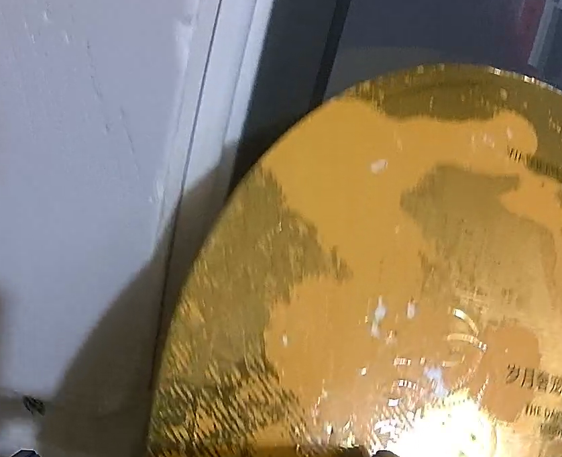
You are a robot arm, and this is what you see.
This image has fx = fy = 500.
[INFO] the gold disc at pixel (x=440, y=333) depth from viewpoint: 17.6 cm
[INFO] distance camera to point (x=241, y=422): 14.9 cm
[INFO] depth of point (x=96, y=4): 16.5 cm
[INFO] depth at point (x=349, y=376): 16.3 cm
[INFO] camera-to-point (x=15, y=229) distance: 20.5 cm
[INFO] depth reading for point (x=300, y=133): 19.3 cm
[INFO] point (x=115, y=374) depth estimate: 23.7 cm
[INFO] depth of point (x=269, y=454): 14.7 cm
